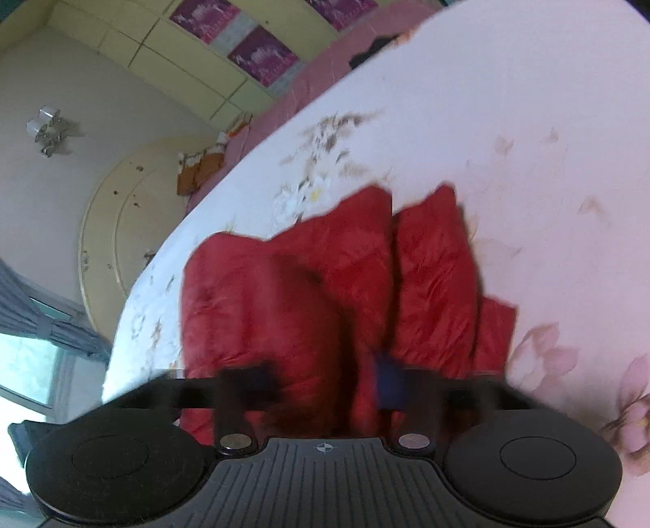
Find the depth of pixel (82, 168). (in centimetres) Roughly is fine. 132 cm
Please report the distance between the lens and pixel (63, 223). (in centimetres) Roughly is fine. 119 cm
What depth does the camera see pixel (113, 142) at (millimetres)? 1513 mm
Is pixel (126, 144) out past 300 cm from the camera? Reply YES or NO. NO
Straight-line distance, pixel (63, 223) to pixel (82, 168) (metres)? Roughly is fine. 0.39 m
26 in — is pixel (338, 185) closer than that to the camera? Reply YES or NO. YES
